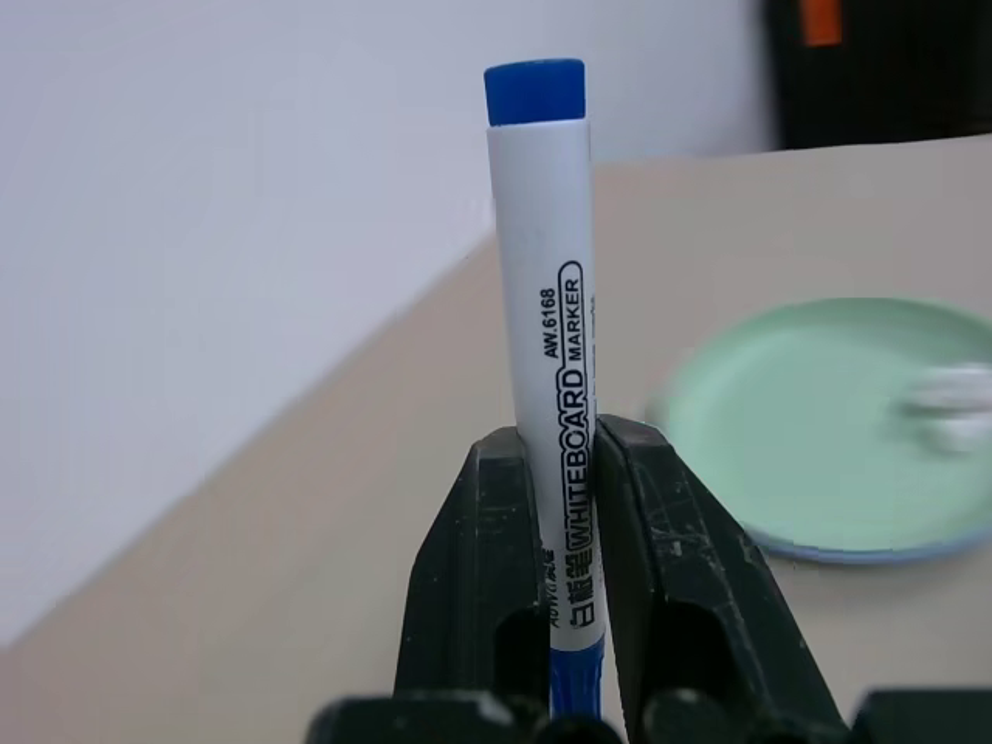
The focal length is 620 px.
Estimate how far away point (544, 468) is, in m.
0.093
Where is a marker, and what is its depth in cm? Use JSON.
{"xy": [538, 127], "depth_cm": 7.8}
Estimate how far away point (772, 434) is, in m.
0.354
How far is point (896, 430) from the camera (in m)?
0.328
